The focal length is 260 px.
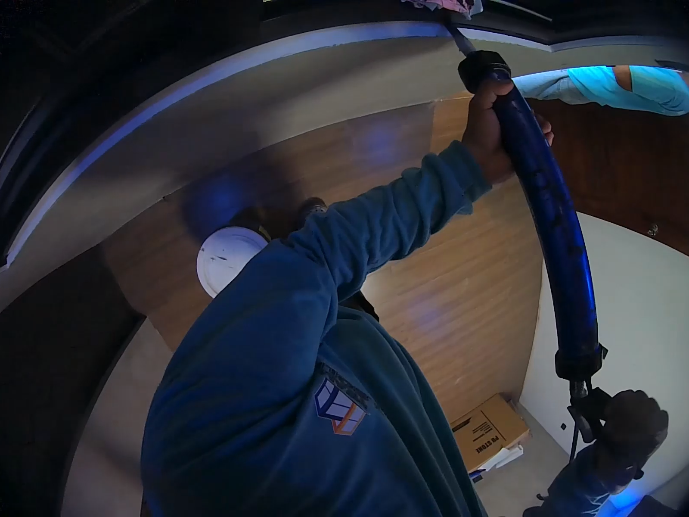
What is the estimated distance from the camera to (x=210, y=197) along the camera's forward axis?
1.195 meters

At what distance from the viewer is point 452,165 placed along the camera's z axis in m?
0.242

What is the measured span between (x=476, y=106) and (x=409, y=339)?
5.828 ft

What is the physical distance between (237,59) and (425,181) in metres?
0.252

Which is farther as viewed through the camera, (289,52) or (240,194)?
(240,194)

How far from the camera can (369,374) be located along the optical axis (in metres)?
0.308

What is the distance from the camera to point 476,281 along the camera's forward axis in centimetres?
169.4

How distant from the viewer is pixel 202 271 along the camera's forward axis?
2.930 feet

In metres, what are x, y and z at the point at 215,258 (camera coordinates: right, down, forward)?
(-0.483, -0.004, 0.903)

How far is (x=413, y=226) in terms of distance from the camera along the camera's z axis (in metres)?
0.269

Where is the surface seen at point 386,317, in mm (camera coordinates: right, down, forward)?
(263, 373, 1634)

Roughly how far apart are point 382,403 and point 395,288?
1.315 meters

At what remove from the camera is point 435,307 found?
5.565 feet

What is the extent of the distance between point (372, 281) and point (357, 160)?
67.3 centimetres

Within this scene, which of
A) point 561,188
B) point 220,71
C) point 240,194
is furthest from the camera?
point 240,194

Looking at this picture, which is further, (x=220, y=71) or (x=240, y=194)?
(x=240, y=194)

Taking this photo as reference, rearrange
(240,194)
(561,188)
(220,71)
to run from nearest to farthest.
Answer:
(561,188)
(220,71)
(240,194)

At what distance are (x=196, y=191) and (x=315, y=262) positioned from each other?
1194 millimetres

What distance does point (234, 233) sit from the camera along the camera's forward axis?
93.0 cm

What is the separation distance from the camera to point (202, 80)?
0.217 meters

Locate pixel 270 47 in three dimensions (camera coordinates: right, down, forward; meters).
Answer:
(-0.085, -0.239, 0.219)

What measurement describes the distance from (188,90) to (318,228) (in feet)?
0.758
